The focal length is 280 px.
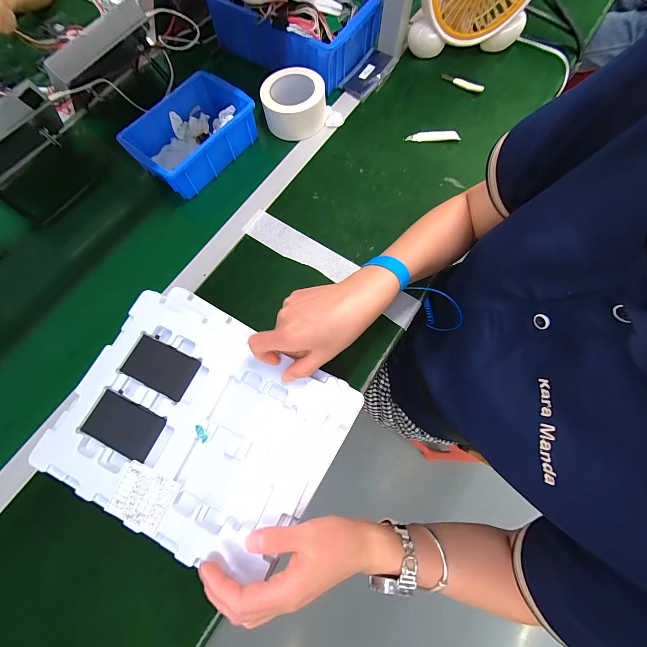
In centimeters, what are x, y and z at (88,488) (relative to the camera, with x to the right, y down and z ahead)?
(-24.1, 17.0, 28.6)

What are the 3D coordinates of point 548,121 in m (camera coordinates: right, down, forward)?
(0.182, -0.164, 0.226)

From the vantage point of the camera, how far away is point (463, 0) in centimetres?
50.2

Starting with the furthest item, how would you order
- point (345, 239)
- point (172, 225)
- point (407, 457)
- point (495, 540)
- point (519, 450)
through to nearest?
point (407, 457), point (172, 225), point (345, 239), point (495, 540), point (519, 450)

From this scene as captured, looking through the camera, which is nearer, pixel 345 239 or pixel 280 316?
pixel 280 316

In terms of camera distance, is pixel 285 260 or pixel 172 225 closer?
pixel 285 260

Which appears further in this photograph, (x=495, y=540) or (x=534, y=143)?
(x=495, y=540)

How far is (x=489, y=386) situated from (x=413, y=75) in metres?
0.632

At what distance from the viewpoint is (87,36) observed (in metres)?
0.435

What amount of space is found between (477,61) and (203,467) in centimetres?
84.8

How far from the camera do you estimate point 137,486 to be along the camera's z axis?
0.932 ft

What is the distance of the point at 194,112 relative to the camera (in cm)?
51.3

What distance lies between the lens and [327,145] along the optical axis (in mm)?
507

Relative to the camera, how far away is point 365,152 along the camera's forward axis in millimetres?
505

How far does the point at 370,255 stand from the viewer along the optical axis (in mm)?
445

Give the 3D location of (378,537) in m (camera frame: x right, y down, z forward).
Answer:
(0.054, 0.210, 0.274)

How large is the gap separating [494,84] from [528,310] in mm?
578

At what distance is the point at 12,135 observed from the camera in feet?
1.442

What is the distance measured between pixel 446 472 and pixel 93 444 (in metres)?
1.087

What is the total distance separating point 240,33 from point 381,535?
796 millimetres

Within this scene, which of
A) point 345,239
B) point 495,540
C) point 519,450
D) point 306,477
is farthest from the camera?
point 345,239

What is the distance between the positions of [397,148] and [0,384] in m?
0.784

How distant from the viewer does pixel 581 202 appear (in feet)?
0.619
